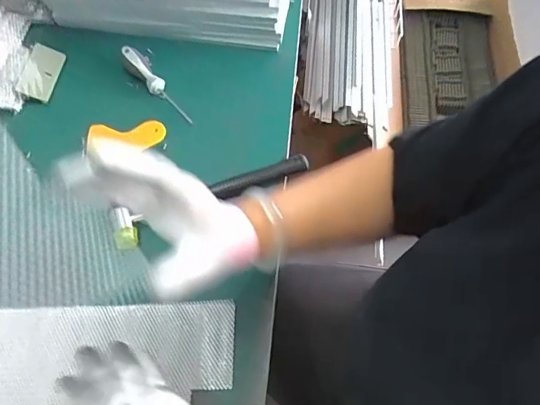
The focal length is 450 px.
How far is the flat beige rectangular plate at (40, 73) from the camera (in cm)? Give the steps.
Endpoints: (46, 46), (25, 100)
Physical size ≈ 8.1 cm
Apparent size = √((46 - 25)² + (100 - 46)²) = 58 px
Depth = focal length · physical size / apparent size = 450 · 8.1 / 58 = 62.8 cm
